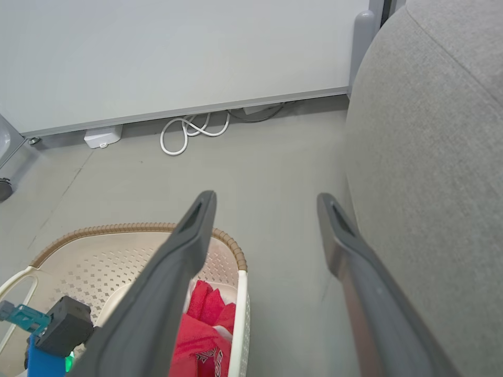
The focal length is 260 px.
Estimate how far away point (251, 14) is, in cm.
50.1
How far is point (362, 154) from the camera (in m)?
0.29
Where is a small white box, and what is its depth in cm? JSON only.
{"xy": [102, 137], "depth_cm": 72.6}
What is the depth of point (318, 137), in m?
0.64
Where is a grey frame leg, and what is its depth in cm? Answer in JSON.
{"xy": [3, 143], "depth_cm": 67.2}
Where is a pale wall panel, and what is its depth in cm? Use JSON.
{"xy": [144, 52], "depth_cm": 55.0}
